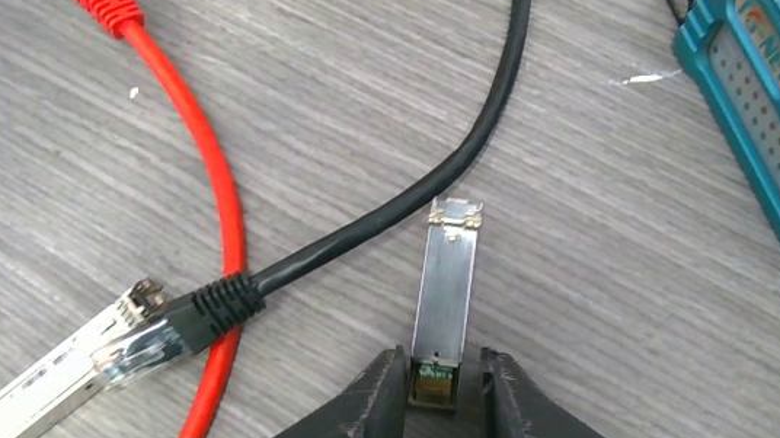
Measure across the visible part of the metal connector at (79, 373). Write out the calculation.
Actual size ≈ 1.5 cm
Opposite edges: (58, 346), (95, 393)
Size in the image = √((95 - 58)² + (393 - 346)²) = 60 px
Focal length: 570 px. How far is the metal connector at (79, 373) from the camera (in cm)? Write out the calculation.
Depth = focal length × actual size / size in the image = 570 × 1.5 / 60 = 14.2 cm
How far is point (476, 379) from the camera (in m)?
0.15
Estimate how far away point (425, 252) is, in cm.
16.2
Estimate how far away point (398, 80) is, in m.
0.18
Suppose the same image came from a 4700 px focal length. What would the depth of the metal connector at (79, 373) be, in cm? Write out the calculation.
Depth = focal length × actual size / size in the image = 4700 × 1.5 / 60 = 117.5 cm
